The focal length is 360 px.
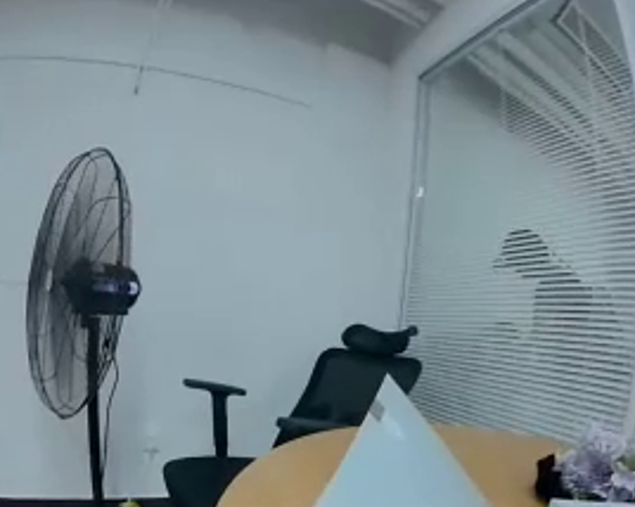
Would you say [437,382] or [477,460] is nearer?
[477,460]

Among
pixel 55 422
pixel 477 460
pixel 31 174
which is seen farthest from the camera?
pixel 31 174

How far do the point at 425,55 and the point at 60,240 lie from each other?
191.7 cm

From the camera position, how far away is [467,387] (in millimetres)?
1210

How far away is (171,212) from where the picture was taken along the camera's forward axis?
62.75 inches

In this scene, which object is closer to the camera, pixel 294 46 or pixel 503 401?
pixel 503 401

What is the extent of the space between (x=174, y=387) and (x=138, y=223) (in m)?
0.735

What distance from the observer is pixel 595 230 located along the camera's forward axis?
914 millimetres

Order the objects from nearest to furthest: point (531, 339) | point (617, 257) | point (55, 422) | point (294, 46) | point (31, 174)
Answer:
point (617, 257), point (531, 339), point (55, 422), point (31, 174), point (294, 46)

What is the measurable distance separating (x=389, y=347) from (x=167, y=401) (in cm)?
100.9

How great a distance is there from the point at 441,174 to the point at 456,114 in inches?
11.42

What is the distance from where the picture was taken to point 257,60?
1904 mm

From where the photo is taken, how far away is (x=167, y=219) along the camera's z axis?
1.581m

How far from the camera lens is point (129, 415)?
1.362 meters

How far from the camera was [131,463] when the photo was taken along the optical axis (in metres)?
1.321

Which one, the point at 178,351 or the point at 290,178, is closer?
the point at 178,351

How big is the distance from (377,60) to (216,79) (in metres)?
0.979

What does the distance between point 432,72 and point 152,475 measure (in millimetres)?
2437

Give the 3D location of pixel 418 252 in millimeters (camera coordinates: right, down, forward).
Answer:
(476, -18, 1701)

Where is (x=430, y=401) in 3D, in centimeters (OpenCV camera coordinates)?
(48.2, 60.8, 137.0)

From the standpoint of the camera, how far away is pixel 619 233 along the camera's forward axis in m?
0.840

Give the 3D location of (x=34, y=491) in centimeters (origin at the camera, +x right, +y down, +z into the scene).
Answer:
(-132.5, 95.5, 112.9)

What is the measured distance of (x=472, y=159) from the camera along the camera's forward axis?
148.7 centimetres
